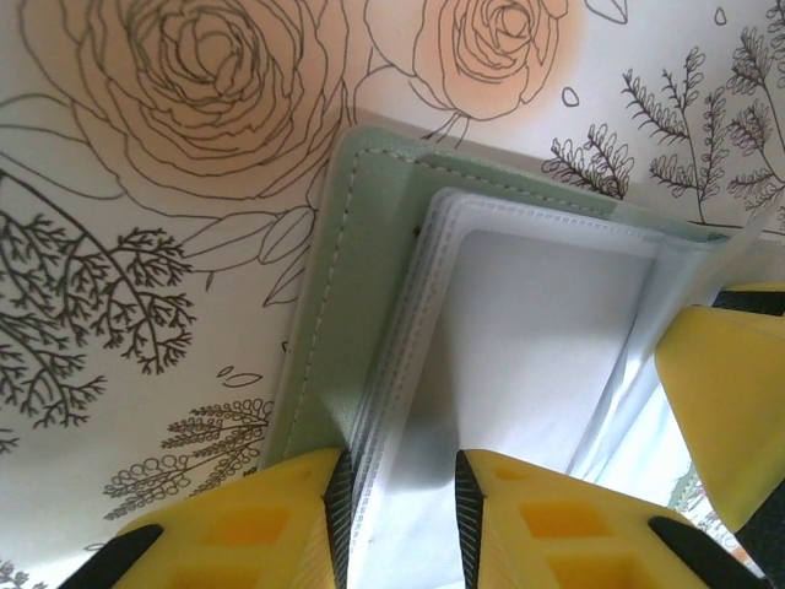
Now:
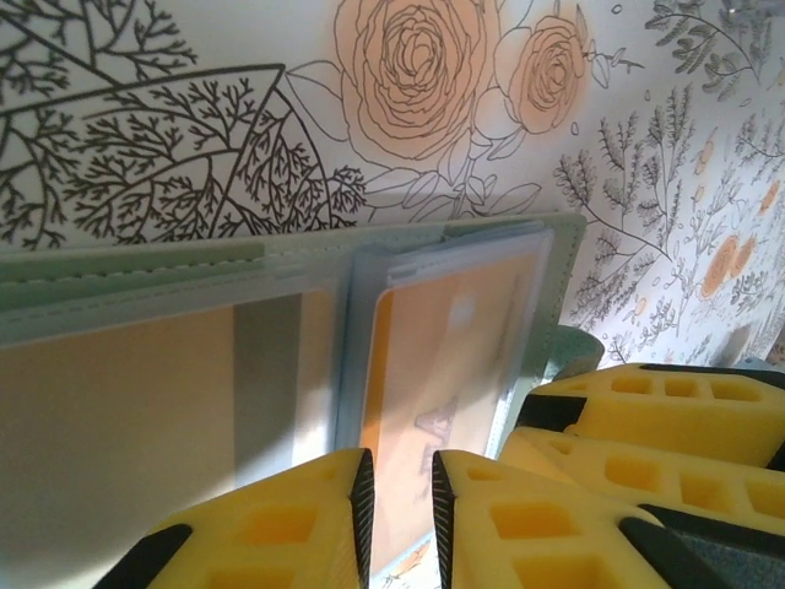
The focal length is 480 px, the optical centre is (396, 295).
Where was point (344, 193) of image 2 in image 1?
[147, 263]
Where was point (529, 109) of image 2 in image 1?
[464, 86]
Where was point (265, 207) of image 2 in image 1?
[18, 303]
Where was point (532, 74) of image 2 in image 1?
[457, 31]
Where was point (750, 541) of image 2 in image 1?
moved
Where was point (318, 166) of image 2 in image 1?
[85, 237]
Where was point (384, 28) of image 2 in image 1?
[125, 24]
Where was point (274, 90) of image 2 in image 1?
out of view
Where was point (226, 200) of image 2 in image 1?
out of view
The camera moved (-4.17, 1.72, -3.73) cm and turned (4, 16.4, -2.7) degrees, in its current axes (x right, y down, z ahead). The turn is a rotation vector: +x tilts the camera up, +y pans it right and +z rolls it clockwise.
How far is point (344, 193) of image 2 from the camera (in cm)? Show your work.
Match in image 1: (147, 263)
Lens distortion: small
With the camera's turn undone = (147, 263) rotated by (-4, -16.4, 2.7) degrees = (-62, 275)
Disparity in x = -62 - 344 = -406 px
Pixels from centre = -62 - 396 = -458 px
Depth = (focal length * move right - pixels from centre * move ahead) / disparity = (480 * (-4.17) - (-458) * (-3.73)) / (-406) = (-2001.6 - 1708.34) / (-406) = -3709.94 / (-406) = 9.1 cm
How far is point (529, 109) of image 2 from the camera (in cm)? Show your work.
Match in image 1: (464, 86)
Lens distortion: small
With the camera's turn undone = (464, 86) rotated by (-4, -16.4, 2.7) degrees = (334, 125)
Disparity in x = 334 - 529 = -195 px
Pixels from centre = 334 - 396 = -62 px
Depth = (focal length * move right - pixels from centre * move ahead) / disparity = (480 * (-4.17) - (-62) * (-3.73)) / (-195) = (-2001.6 - 231.26) / (-195) = -2232.86 / (-195) = 11.5 cm
